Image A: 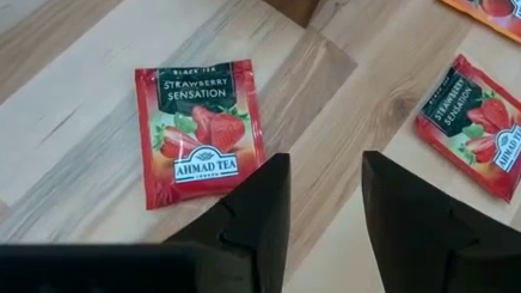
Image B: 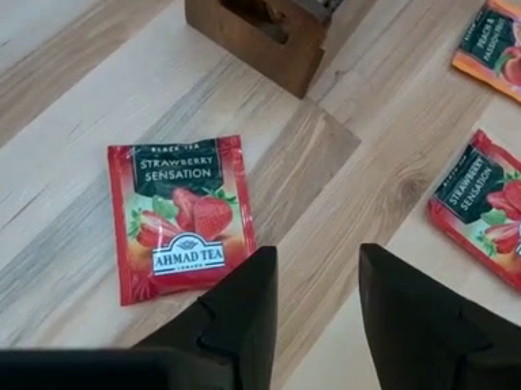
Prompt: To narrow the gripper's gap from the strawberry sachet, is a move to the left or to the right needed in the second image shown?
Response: left

